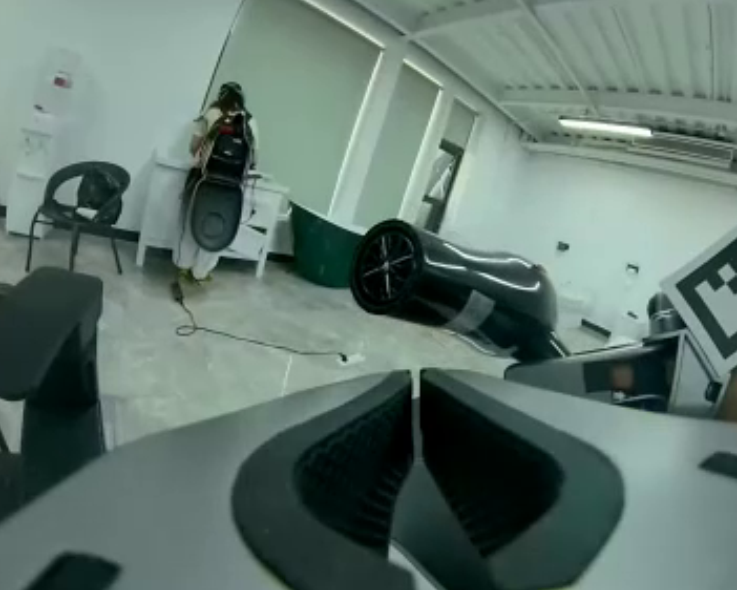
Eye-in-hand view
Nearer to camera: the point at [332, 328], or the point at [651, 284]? The point at [332, 328].
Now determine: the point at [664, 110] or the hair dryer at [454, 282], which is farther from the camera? The point at [664, 110].
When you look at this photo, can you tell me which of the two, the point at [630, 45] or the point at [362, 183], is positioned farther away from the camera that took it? The point at [362, 183].
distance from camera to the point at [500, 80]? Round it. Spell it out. Eleven feet.
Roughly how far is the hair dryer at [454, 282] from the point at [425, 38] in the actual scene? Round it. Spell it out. Twelve feet.
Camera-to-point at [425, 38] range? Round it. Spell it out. Nine feet.
